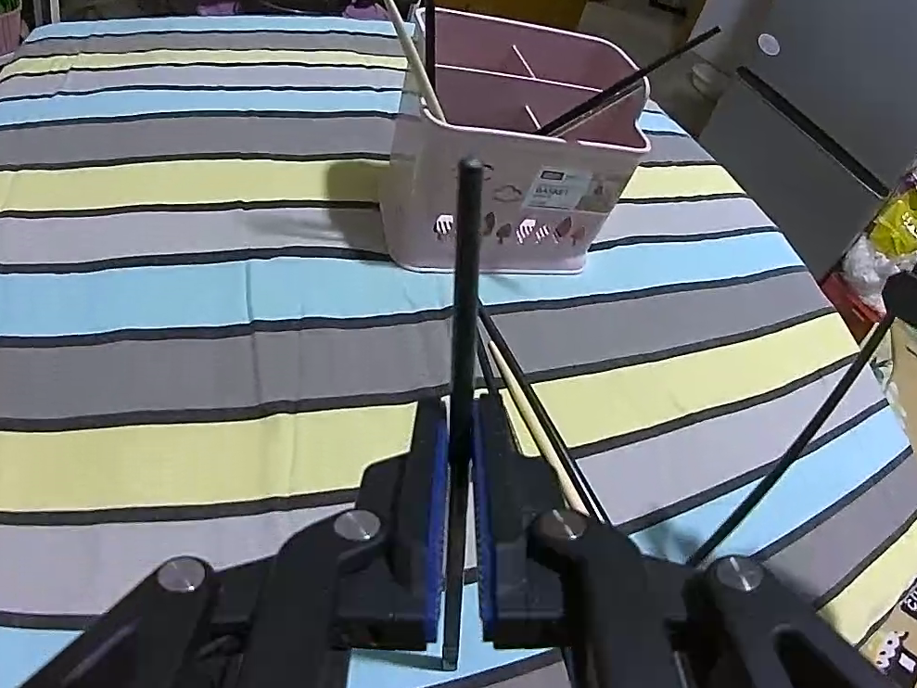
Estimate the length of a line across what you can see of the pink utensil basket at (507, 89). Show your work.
Physical size ≈ 17.0 cm
Opposite edges: (495, 271), (543, 27)
Size in pixels = √((543 − 495)² + (271 − 27)²) = 249 px
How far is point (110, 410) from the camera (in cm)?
24.6
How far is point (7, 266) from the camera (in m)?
0.274
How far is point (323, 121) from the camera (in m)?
0.447
